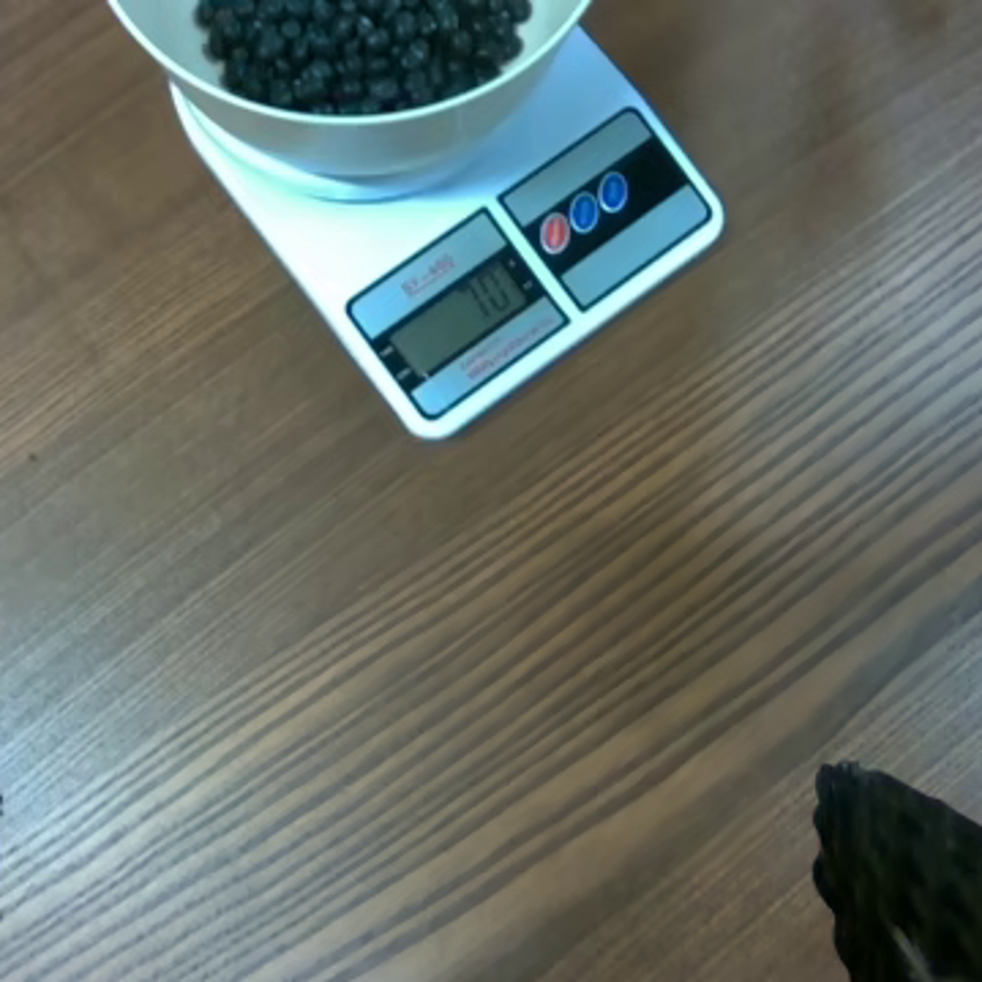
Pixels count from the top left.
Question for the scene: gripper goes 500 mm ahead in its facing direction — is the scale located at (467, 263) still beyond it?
no
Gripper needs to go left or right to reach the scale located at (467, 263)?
right
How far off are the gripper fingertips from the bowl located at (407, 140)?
225 mm
